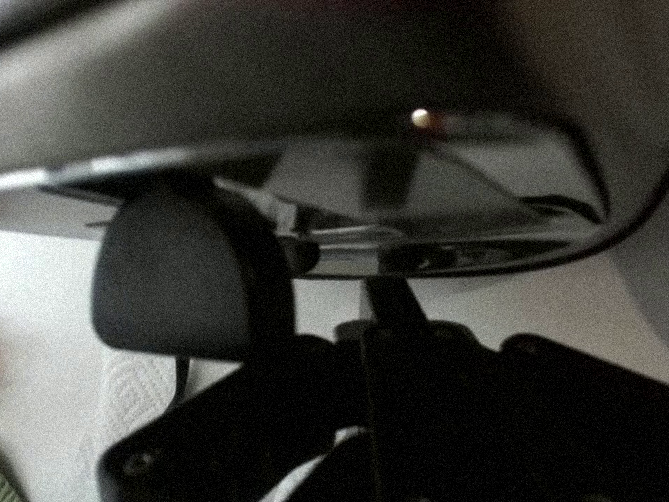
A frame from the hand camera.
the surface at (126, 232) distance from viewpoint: 0.08 meters.
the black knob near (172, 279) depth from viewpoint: 0.08 meters.
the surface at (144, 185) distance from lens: 0.08 meters.
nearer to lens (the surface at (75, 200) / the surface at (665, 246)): The surface at (75, 200).
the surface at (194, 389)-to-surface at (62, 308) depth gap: 0.04 meters.
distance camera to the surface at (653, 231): 0.18 meters.
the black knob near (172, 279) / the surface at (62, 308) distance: 0.25 meters.
